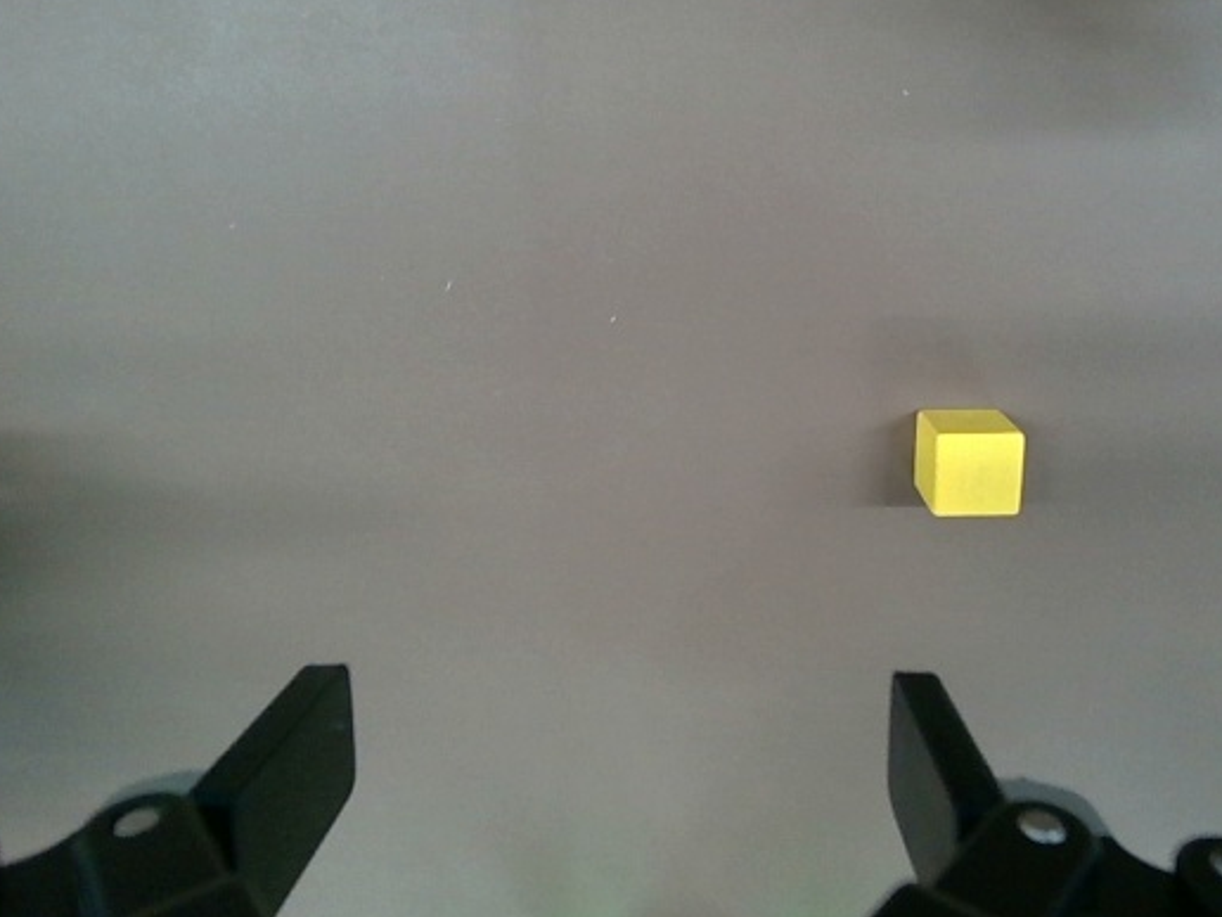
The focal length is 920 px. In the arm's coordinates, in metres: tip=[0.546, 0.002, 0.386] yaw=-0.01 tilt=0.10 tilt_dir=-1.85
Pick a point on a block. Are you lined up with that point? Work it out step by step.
Block: pixel (972, 451)
Where the gripper would land: (682, 324)
Gap right in the picture: about 0.163 m
Gap up in the picture: about -0.064 m
Picture right, in the arm's axes = (cos(yaw), sin(yaw)) = (cos(-0.01), sin(-0.01)) = (1.000, -0.010)
Picture up, in the arm's axes = (-sin(yaw), cos(yaw)) = (0.010, 1.000)
Move = gap right * picture right + gap up * picture up = 0.163 * (1.000, -0.010) + (-0.064) * (0.010, 1.000) = (0.162, -0.066) m
New position = tip + move = (0.546, 0.002) + (0.162, -0.066) = (0.708, -0.064) m
Distance to move = sqrt(0.162^2 + (-0.066)^2) = 0.175 m
Lined up (within 0.02 m)? 0.175 >= 0.02, so no
